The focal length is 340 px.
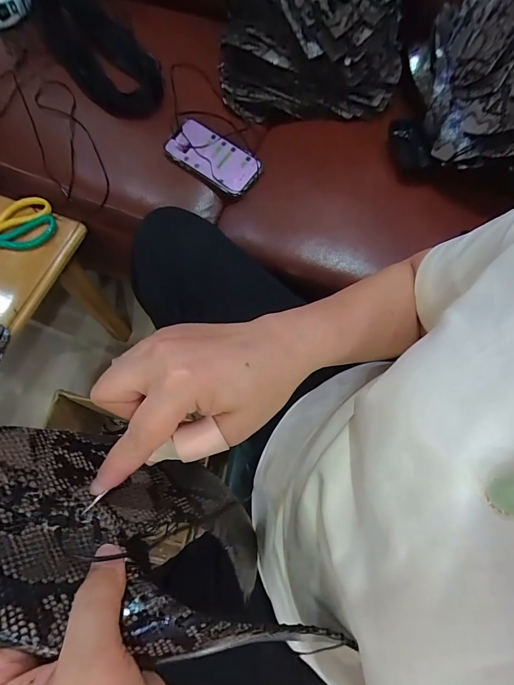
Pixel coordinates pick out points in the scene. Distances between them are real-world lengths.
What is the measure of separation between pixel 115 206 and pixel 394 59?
20.86 inches

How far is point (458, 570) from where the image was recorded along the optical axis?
13.3 cm

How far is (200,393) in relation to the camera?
0.176 meters

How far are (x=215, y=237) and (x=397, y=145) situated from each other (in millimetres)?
353

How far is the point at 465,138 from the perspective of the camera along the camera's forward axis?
21.05 inches

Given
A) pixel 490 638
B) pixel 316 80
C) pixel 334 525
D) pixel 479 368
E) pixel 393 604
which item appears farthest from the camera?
pixel 316 80

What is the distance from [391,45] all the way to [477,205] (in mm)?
309

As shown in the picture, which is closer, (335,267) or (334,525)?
(334,525)

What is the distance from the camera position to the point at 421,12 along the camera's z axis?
660mm

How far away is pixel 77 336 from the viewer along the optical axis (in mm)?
1017

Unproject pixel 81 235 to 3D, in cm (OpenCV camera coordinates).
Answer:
(-31.7, -18.1, 66.0)

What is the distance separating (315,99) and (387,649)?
76.8 cm

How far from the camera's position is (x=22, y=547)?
5.85 inches

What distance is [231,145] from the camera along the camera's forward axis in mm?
648

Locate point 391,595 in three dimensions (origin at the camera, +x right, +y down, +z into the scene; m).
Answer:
(0.064, 0.122, 0.146)

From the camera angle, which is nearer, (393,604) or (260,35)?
(393,604)

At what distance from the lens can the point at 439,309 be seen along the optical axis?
0.299 m

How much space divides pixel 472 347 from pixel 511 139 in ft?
1.515

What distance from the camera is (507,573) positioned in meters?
0.124

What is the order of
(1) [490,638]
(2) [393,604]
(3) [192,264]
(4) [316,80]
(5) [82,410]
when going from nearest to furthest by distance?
(1) [490,638] < (2) [393,604] < (3) [192,264] < (4) [316,80] < (5) [82,410]

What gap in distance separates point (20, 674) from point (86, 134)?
778 mm

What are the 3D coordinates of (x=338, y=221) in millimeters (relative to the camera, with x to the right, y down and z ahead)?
(139, -195, 637)
